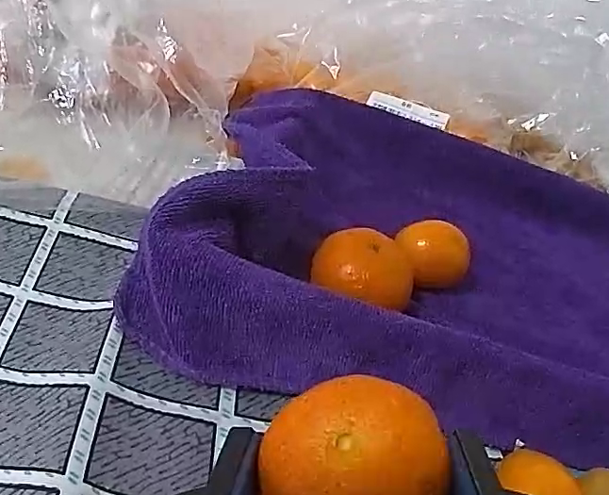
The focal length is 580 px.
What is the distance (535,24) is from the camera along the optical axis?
14.18 inches

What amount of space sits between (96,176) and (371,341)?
165 mm

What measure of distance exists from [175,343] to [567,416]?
0.138 m

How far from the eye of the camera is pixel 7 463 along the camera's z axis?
0.144 meters

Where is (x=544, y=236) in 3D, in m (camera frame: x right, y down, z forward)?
(0.150, -0.009, 0.343)

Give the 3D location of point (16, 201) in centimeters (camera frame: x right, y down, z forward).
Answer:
(-12.8, -2.2, 23.4)

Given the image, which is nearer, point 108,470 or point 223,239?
point 108,470

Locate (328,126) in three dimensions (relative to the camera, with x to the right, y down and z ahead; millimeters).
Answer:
(13, -71, 334)

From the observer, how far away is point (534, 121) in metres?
0.419

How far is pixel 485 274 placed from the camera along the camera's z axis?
11.15 inches

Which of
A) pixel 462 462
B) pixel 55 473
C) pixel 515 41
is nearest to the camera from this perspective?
pixel 462 462

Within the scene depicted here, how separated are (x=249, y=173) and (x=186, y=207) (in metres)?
0.027

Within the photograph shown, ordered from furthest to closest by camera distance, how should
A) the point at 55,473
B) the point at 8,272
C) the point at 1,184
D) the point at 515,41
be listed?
1. the point at 515,41
2. the point at 1,184
3. the point at 8,272
4. the point at 55,473

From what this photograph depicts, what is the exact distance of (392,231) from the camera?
29.6 cm

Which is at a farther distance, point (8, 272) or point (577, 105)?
point (577, 105)

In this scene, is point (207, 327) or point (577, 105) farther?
point (577, 105)

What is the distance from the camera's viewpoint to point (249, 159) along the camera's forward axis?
0.812 feet

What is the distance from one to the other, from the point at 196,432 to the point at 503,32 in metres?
0.368

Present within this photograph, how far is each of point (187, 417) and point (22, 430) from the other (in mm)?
53

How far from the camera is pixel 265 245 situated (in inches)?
8.53

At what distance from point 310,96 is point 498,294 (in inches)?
6.36

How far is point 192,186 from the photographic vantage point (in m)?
0.198

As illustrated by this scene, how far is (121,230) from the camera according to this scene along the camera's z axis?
0.243 metres
